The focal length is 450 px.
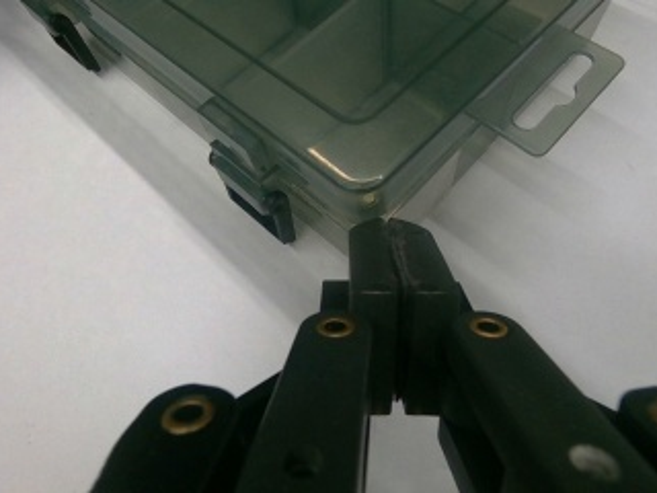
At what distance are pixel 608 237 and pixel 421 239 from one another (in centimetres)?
7.9

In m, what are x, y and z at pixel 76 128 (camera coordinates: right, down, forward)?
(-0.097, -0.046, 0.177)

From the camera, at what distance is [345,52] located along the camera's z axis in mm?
127

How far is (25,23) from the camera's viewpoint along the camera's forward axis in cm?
20.7

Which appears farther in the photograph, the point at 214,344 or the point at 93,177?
the point at 93,177

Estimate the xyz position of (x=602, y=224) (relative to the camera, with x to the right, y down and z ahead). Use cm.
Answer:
(8.5, -0.7, 13.3)

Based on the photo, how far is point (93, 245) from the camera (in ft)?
0.504

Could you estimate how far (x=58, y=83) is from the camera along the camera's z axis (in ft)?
0.619

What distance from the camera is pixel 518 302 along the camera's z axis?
0.417 feet

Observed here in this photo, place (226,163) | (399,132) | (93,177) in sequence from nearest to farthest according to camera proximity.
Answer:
(399,132) < (226,163) < (93,177)

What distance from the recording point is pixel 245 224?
0.149 meters

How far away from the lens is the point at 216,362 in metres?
0.132

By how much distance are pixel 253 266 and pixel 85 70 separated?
0.395 ft

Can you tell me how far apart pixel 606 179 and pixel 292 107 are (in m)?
0.105

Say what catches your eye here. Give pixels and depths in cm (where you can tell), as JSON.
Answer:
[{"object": "box", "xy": [348, 101]}, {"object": "latch", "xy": [259, 194], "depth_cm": 11.9}]

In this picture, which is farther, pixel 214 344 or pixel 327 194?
pixel 214 344

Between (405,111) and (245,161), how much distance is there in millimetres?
41

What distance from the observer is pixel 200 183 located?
0.158 meters
